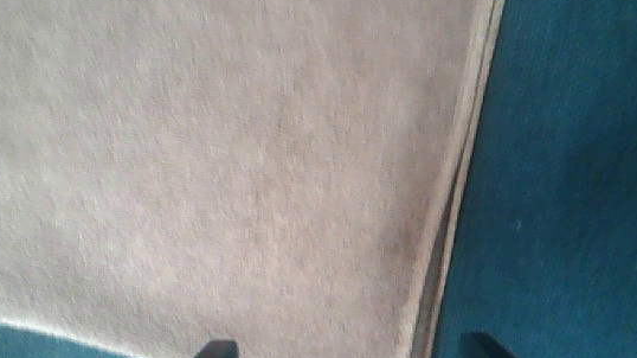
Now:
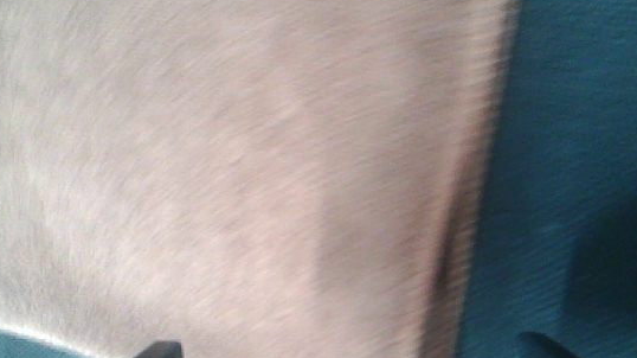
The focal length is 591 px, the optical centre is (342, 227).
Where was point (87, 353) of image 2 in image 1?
[90, 343]
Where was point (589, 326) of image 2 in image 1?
[544, 299]
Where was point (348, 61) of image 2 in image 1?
[362, 89]
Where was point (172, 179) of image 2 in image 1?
[193, 183]
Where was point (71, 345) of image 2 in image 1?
[75, 336]
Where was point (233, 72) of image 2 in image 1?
[260, 94]
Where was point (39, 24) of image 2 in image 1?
[72, 42]
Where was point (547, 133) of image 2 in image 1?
[516, 151]
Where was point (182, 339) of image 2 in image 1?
[190, 326]
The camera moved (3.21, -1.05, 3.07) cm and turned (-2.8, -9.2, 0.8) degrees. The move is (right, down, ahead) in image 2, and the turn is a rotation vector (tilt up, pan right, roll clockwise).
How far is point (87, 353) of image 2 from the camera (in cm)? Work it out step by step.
Same point in image 1: (90, 343)
Lens distortion: small
Without the rotation = (90, 343) rotated by (2.8, 9.2, -0.8) degrees = (199, 311)
Disparity in x = 199 - 87 = 112 px
Pixels from centre = 199 - 342 = -143 px
Depth = (focal length * move right - pixels from centre * move ahead) / disparity = (591 * 3.21 - (-143) * 3.07) / 112 = (1897.11 - (-439.01)) / 112 = 2336.12 / 112 = 20.9 cm
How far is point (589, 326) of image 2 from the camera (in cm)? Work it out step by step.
Same point in image 1: (544, 299)
Lens distortion: small
Without the rotation = (544, 299) rotated by (2.8, 9.2, -0.8) degrees = (657, 270)
Disparity in x = 657 - 589 = 68 px
Pixels from centre = 657 - 342 = 315 px
Depth = (focal length * move right - pixels from centre * move ahead) / disparity = (591 * 3.21 - 315 * 3.07) / 68 = (1897.11 - 967.05) / 68 = 930.06 / 68 = 13.7 cm
